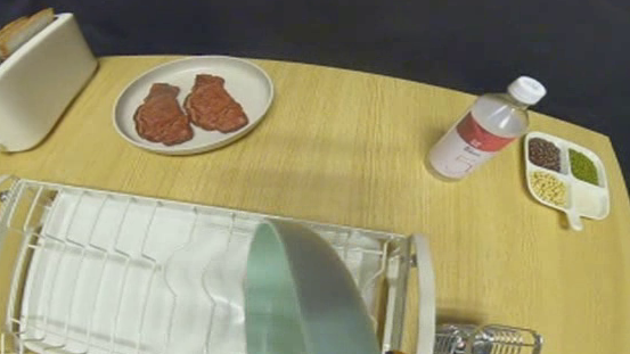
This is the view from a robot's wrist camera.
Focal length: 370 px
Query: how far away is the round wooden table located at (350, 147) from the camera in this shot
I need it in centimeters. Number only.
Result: 44.7
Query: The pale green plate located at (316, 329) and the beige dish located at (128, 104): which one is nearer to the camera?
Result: pale green plate
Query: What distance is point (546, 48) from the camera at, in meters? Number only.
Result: 0.448
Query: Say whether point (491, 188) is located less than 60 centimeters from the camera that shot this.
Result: Yes.
